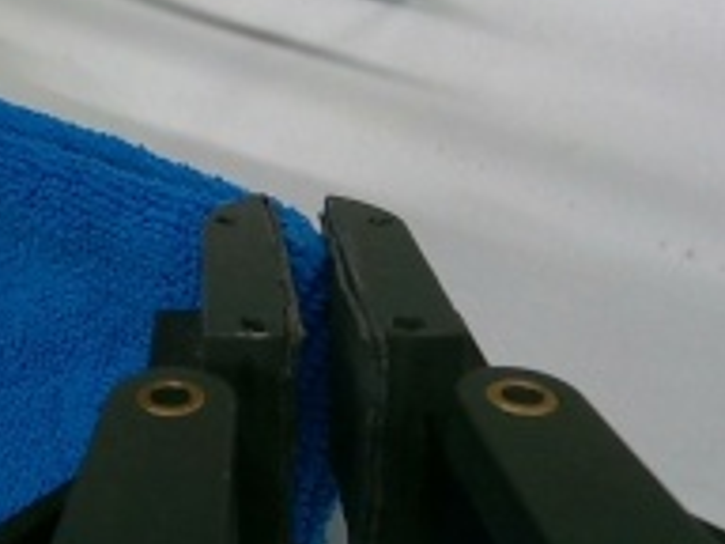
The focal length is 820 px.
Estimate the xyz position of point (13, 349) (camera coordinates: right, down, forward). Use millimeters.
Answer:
(-65, 15, 145)

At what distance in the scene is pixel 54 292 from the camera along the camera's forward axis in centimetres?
14.2

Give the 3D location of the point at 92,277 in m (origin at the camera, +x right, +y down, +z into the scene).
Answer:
(-0.046, 0.001, 0.136)

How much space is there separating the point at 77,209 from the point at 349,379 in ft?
0.240

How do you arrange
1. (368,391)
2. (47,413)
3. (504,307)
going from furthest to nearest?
1. (504,307)
2. (47,413)
3. (368,391)

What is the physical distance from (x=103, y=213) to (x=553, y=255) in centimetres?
8.6

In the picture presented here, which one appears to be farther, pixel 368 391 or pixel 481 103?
pixel 481 103

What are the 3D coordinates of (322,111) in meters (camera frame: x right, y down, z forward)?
(-0.010, -0.037, 0.189)

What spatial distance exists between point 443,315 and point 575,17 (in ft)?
0.437

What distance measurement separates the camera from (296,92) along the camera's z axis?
19.3cm

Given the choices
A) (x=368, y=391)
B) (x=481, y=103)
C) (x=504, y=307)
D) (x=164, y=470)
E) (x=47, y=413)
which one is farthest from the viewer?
(x=481, y=103)

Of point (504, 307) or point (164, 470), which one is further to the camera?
point (504, 307)

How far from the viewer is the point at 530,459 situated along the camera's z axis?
2.61 inches

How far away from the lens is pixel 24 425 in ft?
0.458

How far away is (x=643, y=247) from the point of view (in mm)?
165

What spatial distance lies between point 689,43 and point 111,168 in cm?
12.8

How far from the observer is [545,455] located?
6.7cm

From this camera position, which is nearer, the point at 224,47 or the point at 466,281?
the point at 466,281

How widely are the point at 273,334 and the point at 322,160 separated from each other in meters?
0.109

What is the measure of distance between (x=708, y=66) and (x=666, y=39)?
1.1 cm

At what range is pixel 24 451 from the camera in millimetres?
138

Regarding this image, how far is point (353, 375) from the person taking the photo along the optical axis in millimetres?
86

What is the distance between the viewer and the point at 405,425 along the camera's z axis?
0.081m
